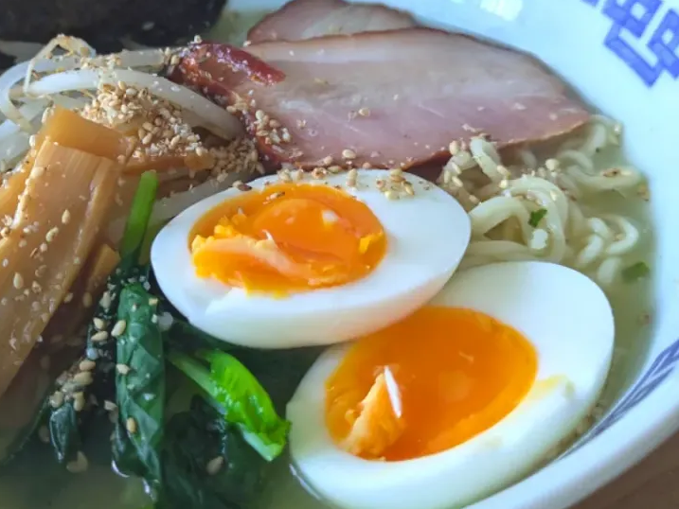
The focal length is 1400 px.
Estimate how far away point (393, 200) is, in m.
0.24
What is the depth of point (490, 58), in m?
0.29
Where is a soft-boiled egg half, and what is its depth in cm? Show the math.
Position in the image: (455, 393)
Edge pixels: (304, 478), (608, 305)
Size in the image = √((608 - 304)² + (478 - 305)²) = 350 px
True size ≈ 5.4 cm
Depth = focal length · true size / size in the image = 1400 · 5.4 / 350 = 21.6 cm
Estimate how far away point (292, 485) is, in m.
0.22
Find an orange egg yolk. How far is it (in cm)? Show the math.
Position in the image: (426, 383)
Edge pixels: (326, 421), (532, 345)
Size in the image = √((532 - 326)² + (421 - 345)²) = 220 px
True size ≈ 3.4 cm
Depth = focal length · true size / size in the image = 1400 · 3.4 / 220 = 21.6 cm
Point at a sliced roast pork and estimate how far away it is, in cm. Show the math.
Position in the image: (383, 96)
Edge pixels: (175, 78), (587, 113)
Size in the image = √((587 - 175)² + (113 - 78)²) = 413 px
True size ≈ 8.2 cm
Depth = focal length · true size / size in the image = 1400 · 8.2 / 413 = 27.8 cm
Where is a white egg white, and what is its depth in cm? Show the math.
Position in the image: (494, 449)
Edge pixels: (324, 498), (608, 307)
Size in the image = √((608 - 324)² + (498 - 307)²) = 342 px
True size ≈ 5.1 cm
Depth = focal length · true size / size in the image = 1400 · 5.1 / 342 = 20.9 cm
